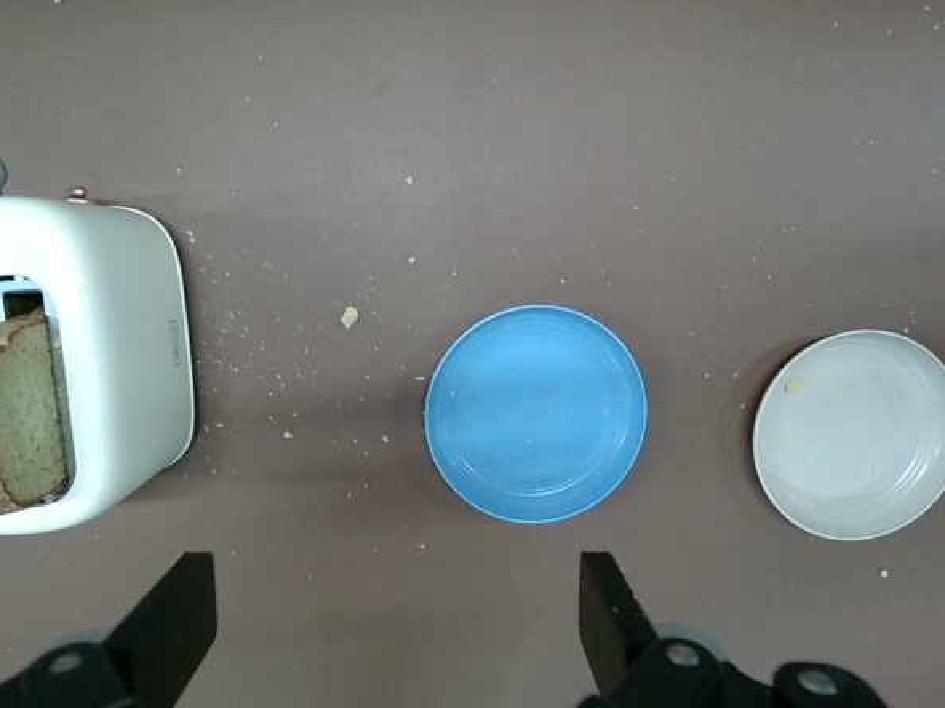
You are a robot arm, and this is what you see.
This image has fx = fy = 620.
Q: Pulling the white toaster to centre it in the picture: is the trailing edge its right or left side?
A: left
Q: A puck slides from the white toaster horizontally toward the right border of the image. Will it go over the image's central vertical line?
A: yes
